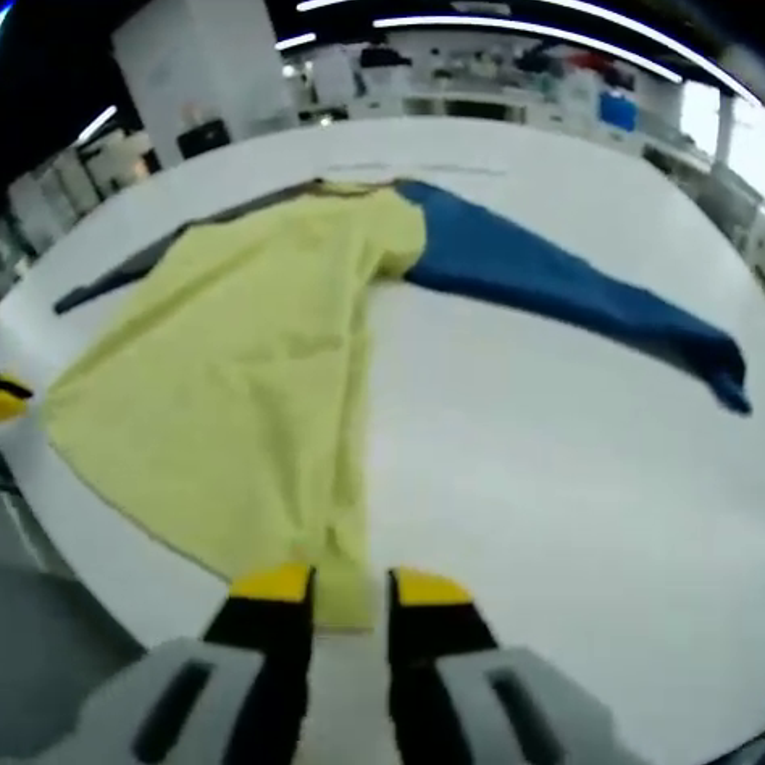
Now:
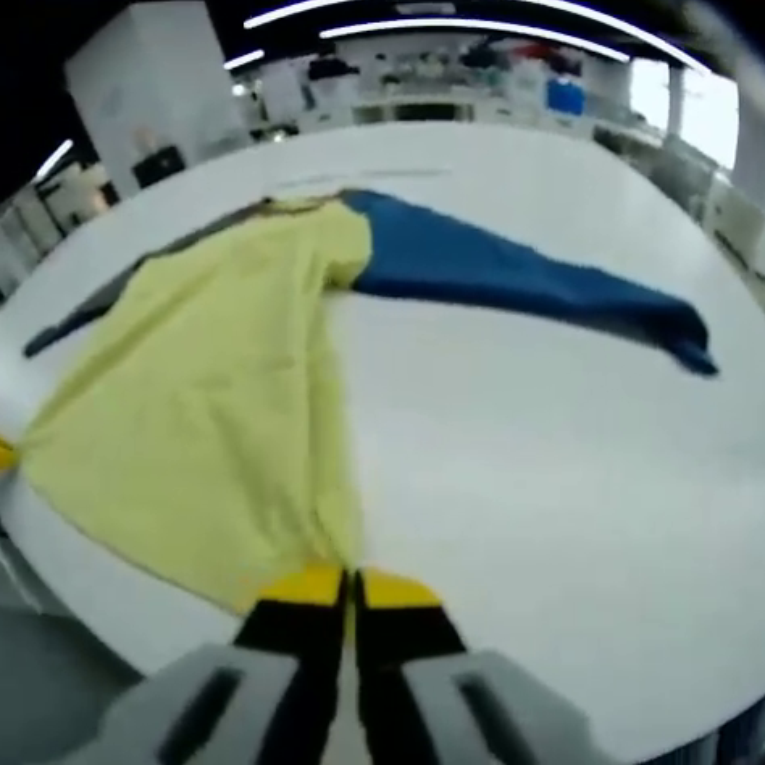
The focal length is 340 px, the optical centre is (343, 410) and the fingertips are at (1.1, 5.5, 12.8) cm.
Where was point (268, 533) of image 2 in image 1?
[294, 514]
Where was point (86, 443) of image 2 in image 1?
[113, 405]
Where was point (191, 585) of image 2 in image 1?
[206, 560]
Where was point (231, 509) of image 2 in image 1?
[259, 485]
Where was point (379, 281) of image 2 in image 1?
[432, 274]
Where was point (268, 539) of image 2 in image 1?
[293, 520]
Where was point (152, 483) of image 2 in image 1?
[179, 453]
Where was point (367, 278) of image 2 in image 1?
[419, 270]
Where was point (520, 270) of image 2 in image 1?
[571, 280]
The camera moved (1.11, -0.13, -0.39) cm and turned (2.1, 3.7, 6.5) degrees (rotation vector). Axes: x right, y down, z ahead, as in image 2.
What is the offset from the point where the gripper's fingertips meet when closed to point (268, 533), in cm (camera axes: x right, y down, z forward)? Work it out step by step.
In image 1: (294, 514)
Lens distortion: too large to triangulate
Depth: about 13.6 cm
Right of the camera: about -3.2 cm
Down from the camera: about 5.3 cm
From the fingertips = (right, down, depth) - fingertips = (-3.2, 5.3, 13.6) - (1.1, 5.5, 12.8) = (-4.3, -0.2, 0.8) cm
Between the fingers? maybe
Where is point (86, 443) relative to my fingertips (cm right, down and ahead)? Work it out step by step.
In image 1: (113, 405)
Lens distortion: too large to triangulate
Depth: about 20.6 cm
Right of the camera: about -19.8 cm
Down from the camera: about 2.5 cm
From the fingertips = (right, down, depth) - fingertips = (-19.8, 2.5, 20.6) - (1.1, 5.5, 12.8) = (-20.9, -3.0, 7.8) cm
Between the fingers? no
